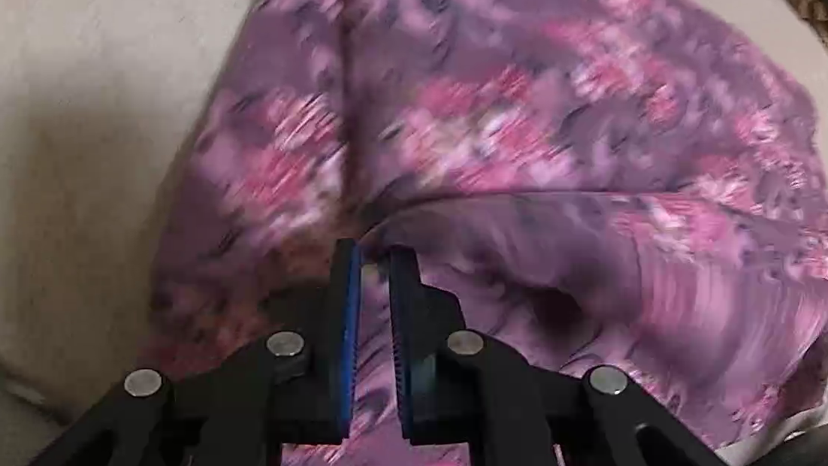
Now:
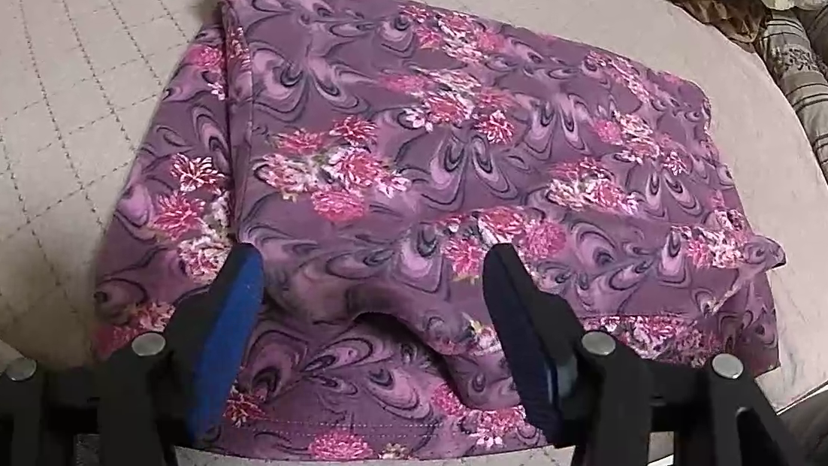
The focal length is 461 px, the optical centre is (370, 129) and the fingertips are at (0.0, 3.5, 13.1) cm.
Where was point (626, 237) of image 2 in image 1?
[768, 237]
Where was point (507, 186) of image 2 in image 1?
[660, 175]
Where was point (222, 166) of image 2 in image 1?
[338, 114]
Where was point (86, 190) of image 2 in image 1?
[138, 132]
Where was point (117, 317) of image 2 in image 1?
[184, 331]
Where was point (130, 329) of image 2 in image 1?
[203, 347]
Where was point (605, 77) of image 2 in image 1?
[743, 64]
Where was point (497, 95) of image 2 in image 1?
[659, 65]
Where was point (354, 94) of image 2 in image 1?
[510, 36]
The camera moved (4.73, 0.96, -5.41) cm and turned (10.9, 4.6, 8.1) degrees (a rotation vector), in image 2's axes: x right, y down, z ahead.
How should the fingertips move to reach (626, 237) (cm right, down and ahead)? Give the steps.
Same point in image 1: (768, 237)
Lens distortion: too large to triangulate
Estimated depth: about 21.5 cm
Right of the camera: about 13.7 cm
Down from the camera: about 5.8 cm
Offset = (right, down, depth) - fingertips = (13.7, 5.8, 21.5) - (0.0, 3.5, 13.1) = (13.7, 2.3, 8.4) cm
Between the fingers? no
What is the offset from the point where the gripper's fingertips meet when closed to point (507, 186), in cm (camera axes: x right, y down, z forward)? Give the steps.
Same point in image 1: (660, 175)
Lens distortion: too large to triangulate
Estimated depth: about 22.6 cm
Right of the camera: about 6.9 cm
Down from the camera: about 2.9 cm
Offset = (right, down, depth) - fingertips = (6.9, 2.9, 22.6) - (0.0, 3.5, 13.1) = (6.9, -0.6, 9.5) cm
Between the fingers? no
